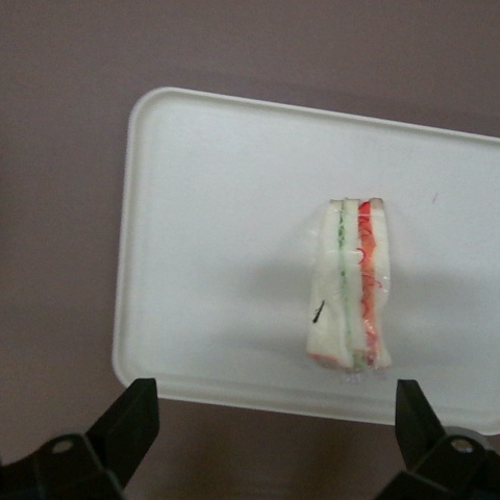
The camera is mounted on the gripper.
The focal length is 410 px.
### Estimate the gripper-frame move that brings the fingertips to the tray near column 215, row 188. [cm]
Move the gripper 6.6 cm left, 7.8 cm up and 19.0 cm forward.

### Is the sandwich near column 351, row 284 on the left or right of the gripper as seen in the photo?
Hmm, right.

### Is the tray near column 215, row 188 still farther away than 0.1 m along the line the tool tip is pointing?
yes

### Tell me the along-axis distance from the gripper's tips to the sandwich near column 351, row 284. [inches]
I'd say 6.2 in.

